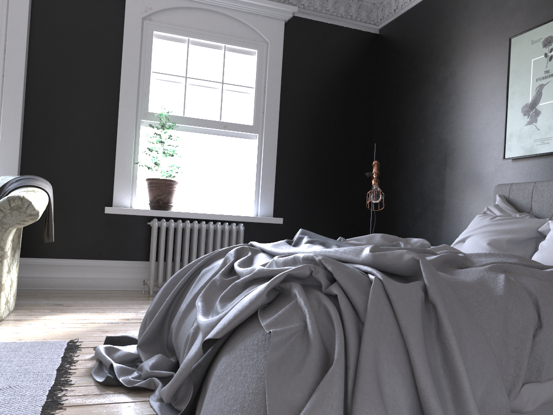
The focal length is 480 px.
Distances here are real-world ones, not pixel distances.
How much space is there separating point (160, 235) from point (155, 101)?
1.50 meters

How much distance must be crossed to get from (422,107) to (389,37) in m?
1.31

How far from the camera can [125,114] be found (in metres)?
5.22

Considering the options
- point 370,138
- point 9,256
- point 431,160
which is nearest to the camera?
point 9,256

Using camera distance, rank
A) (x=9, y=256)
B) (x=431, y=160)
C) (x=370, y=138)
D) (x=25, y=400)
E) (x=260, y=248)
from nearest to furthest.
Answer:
(x=25, y=400) → (x=260, y=248) → (x=9, y=256) → (x=431, y=160) → (x=370, y=138)

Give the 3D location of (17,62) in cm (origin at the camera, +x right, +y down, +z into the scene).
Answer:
(-264, -156, 486)

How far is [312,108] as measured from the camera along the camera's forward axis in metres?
6.11

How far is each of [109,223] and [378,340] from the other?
4362 millimetres

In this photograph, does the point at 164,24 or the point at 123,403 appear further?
the point at 164,24

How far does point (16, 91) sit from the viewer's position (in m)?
4.87

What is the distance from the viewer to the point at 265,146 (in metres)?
5.76

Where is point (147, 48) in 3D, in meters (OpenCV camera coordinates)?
(-1.44, -1.87, 5.32)

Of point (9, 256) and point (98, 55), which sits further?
point (98, 55)

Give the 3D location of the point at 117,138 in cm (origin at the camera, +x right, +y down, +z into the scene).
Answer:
(-173, -85, 519)

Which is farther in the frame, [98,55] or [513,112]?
[98,55]

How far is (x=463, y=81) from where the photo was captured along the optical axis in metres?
4.81

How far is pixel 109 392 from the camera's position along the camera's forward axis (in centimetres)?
227

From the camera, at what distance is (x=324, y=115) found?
616 cm

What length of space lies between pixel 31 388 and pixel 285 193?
13.5 ft

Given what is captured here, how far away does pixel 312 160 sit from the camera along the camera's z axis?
20.1ft

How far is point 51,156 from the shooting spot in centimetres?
510

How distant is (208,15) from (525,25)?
3.34 metres

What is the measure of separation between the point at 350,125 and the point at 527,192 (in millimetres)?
2884
